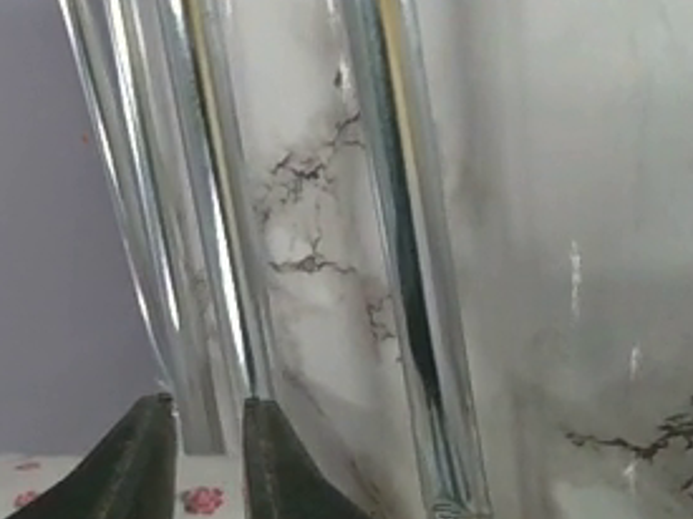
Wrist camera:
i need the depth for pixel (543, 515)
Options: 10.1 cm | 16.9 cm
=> 16.9 cm
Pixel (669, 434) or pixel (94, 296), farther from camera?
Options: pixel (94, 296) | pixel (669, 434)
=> pixel (94, 296)
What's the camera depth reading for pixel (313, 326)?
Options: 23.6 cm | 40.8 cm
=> 23.6 cm
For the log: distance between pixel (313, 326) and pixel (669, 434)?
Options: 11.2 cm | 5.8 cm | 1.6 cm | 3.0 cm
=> 11.2 cm
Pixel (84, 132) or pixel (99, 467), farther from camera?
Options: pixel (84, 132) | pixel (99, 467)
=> pixel (84, 132)
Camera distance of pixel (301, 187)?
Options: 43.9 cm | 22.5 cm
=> 22.5 cm
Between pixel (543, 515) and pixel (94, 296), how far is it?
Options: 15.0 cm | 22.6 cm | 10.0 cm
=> 22.6 cm
